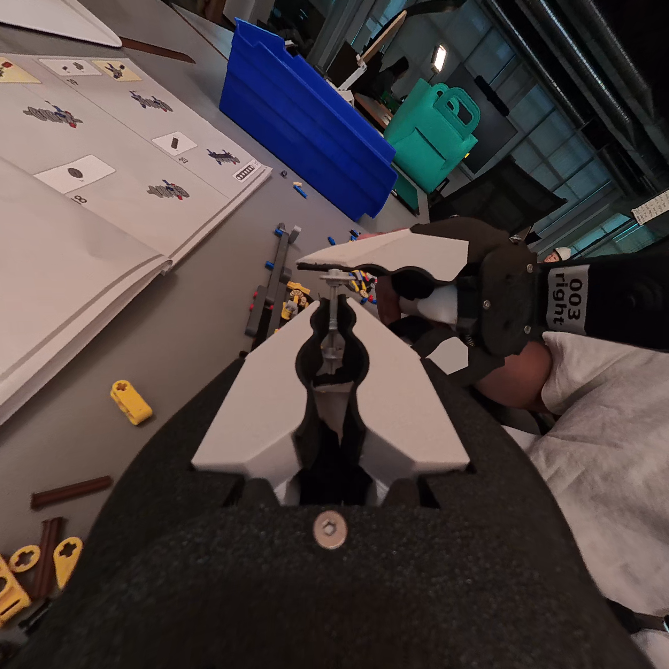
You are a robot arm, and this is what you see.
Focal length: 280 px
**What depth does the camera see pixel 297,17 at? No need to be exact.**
The distance between the lens and pixel 297,17 is 440cm.

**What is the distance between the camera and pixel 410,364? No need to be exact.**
From the viewpoint of this photo, pixel 410,364 is 9cm away.

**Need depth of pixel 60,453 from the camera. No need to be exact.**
The depth of pixel 60,453 is 12cm.

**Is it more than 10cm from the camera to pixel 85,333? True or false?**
True

